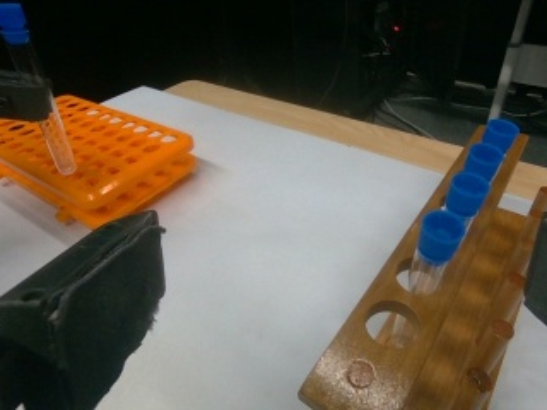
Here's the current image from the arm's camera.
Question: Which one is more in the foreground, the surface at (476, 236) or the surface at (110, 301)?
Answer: the surface at (110, 301)

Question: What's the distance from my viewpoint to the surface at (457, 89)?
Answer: 195.7 cm

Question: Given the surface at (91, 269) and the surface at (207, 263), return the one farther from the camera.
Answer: the surface at (207, 263)

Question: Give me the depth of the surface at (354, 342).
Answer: 14.7 cm

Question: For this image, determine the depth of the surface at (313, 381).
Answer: 13.8 cm

